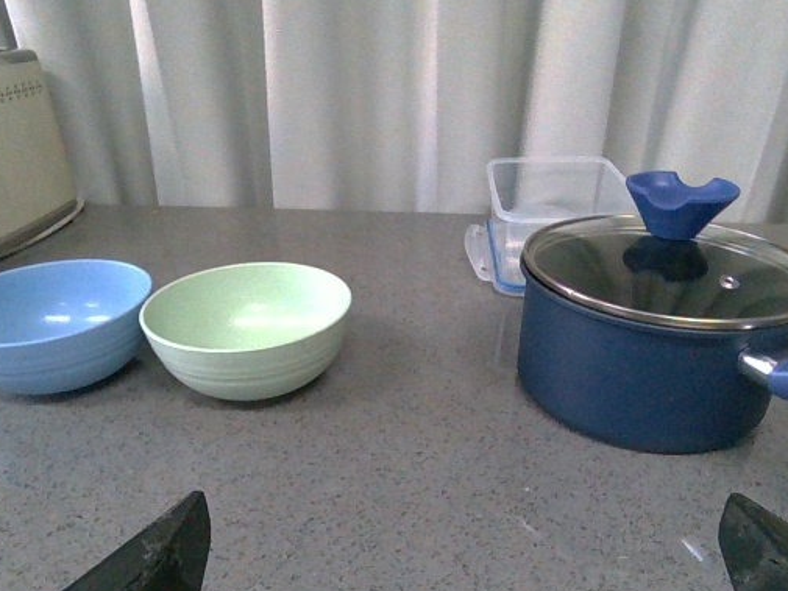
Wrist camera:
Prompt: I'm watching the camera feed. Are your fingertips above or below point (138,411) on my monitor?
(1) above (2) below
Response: (2)

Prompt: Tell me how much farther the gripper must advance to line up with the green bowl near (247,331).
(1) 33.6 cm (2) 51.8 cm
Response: (1)

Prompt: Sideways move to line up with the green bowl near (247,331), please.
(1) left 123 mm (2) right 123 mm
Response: (1)

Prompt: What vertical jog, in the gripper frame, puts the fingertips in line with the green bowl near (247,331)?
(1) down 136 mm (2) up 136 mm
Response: (1)

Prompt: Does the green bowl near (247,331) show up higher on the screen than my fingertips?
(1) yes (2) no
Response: (1)

